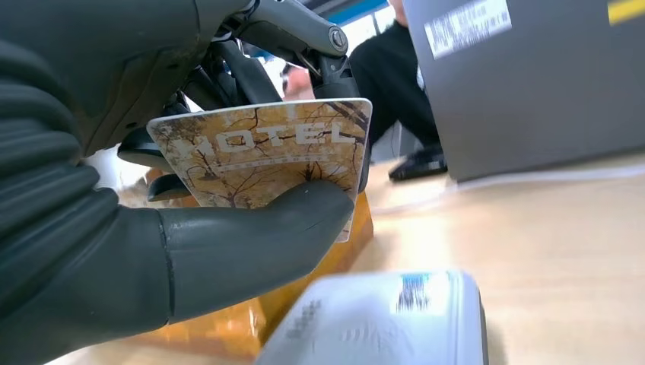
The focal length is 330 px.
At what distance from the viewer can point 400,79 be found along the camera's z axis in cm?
70.3
